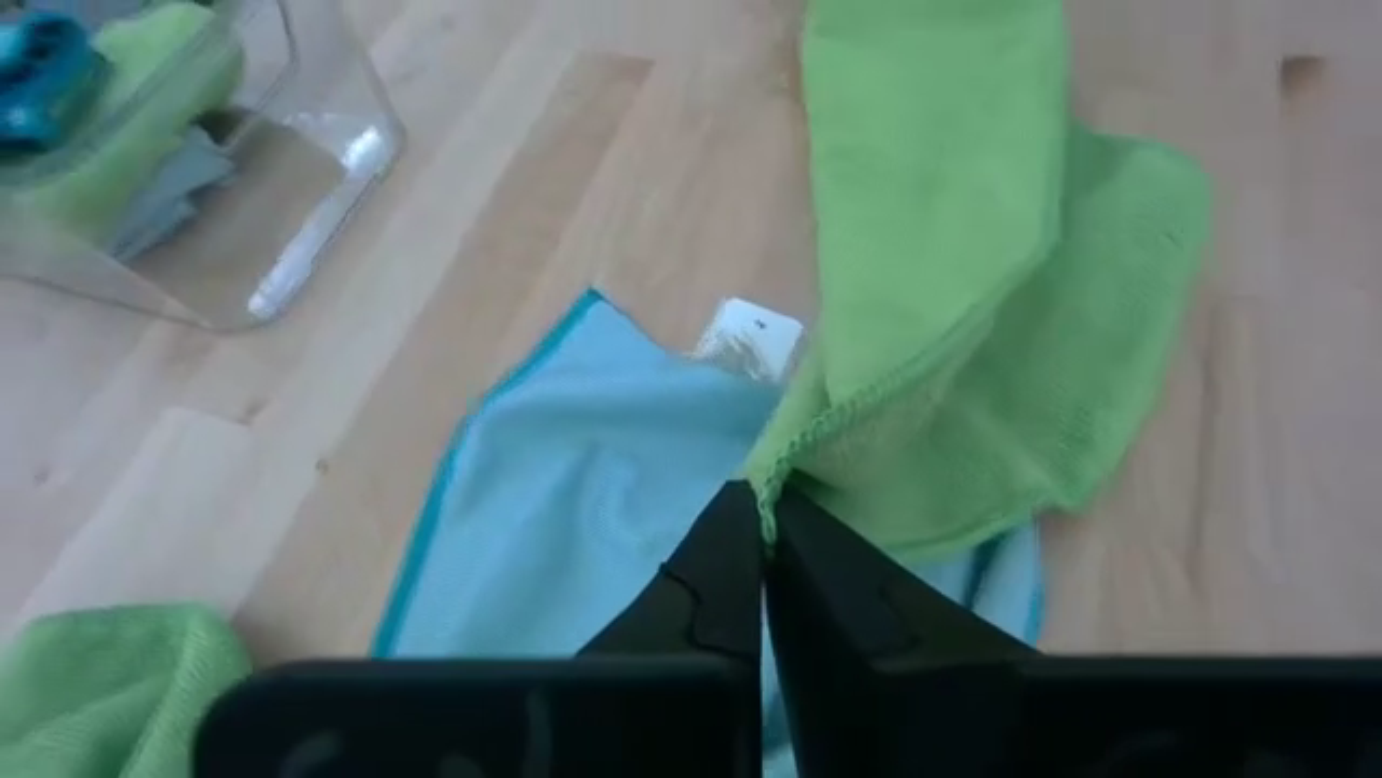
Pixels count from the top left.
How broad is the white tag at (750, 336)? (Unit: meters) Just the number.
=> 0.036
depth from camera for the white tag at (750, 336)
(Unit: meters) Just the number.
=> 0.276
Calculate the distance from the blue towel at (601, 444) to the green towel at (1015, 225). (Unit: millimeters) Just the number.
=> 166
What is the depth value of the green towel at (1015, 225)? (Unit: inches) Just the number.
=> 9.7
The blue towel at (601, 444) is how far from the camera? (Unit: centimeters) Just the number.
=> 25.0
